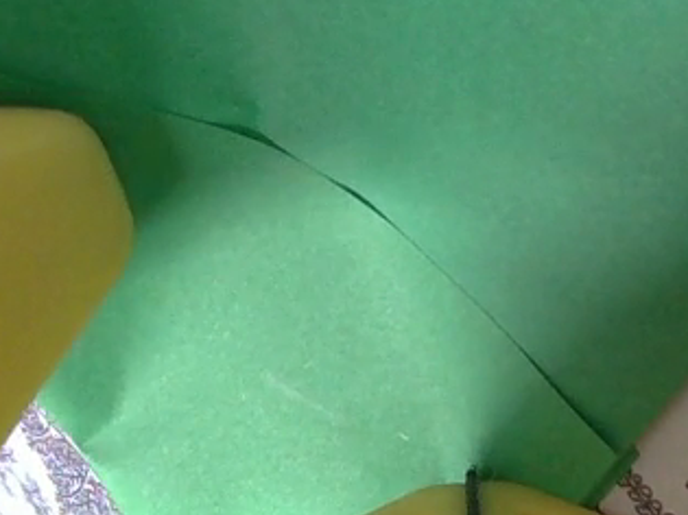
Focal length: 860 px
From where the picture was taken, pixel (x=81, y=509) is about 0.221 metres away.
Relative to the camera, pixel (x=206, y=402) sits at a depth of 0.124 metres.
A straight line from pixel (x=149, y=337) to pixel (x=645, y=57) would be 0.087 metres long.
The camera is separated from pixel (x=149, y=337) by 0.126 metres.
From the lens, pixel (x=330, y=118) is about 0.083 metres away.
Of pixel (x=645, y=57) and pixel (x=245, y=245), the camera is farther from pixel (x=245, y=245).
